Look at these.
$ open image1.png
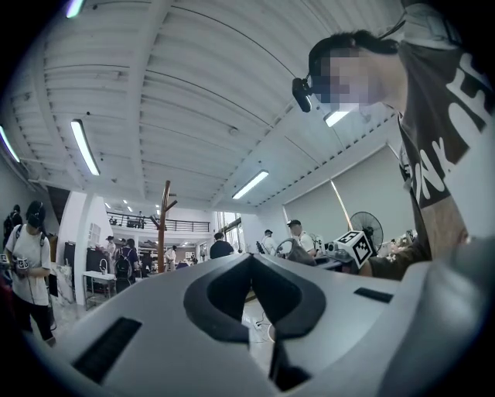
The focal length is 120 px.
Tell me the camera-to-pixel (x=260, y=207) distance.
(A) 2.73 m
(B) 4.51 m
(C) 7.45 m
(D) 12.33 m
B
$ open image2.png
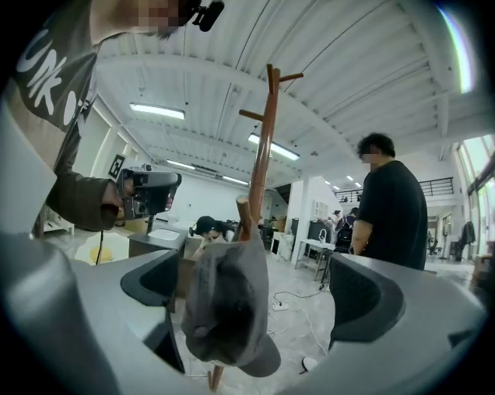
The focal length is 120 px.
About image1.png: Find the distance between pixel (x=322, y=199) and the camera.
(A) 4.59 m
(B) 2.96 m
B
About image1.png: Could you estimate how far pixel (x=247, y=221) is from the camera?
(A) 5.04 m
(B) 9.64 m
A
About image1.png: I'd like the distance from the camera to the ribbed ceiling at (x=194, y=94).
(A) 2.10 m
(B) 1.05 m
B
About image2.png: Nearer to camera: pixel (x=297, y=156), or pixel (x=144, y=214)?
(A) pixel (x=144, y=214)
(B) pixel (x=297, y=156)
A
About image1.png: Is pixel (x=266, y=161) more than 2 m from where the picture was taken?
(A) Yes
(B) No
A
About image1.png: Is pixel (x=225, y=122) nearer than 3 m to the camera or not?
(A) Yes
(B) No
A
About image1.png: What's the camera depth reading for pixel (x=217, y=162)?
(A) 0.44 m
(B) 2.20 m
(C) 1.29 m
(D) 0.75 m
B
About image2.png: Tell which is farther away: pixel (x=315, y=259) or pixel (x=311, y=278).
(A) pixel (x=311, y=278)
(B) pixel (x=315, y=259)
B
